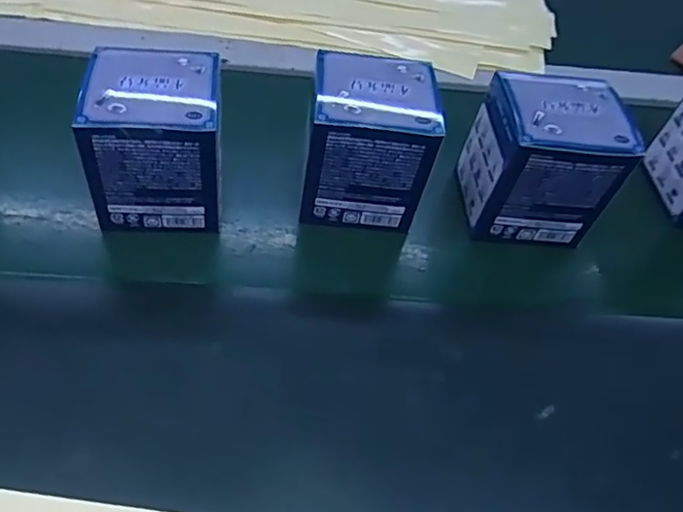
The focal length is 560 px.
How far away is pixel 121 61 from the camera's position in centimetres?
34.5

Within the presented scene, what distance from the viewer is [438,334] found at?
0.38 m

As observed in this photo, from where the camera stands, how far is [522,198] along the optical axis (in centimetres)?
39.2

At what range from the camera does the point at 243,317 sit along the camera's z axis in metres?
0.36

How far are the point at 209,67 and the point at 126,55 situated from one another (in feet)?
0.17

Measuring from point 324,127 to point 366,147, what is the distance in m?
0.03

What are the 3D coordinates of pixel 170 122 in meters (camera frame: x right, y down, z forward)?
(-0.100, -0.078, 0.321)

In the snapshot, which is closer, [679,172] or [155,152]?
[155,152]

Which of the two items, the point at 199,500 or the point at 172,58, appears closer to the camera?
the point at 199,500

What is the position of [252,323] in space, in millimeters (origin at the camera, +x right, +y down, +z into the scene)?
(-57, 43, 356)

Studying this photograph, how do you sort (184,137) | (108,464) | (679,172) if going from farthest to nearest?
(679,172)
(184,137)
(108,464)

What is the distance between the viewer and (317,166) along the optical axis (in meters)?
0.37

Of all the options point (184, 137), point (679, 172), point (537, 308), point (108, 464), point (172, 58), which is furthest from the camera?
point (679, 172)

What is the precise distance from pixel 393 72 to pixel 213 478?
0.901 ft

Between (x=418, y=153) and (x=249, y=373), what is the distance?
0.17 meters

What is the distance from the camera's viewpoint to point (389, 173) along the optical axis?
0.37 meters

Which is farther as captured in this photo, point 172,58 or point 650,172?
point 650,172

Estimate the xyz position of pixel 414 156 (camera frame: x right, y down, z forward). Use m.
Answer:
(0.046, -0.063, 0.359)

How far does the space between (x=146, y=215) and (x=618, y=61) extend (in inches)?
19.40

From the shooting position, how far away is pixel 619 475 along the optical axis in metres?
0.33

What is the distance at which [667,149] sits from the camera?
1.563 feet

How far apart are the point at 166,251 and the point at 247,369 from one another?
0.366 ft

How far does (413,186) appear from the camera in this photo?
381 millimetres
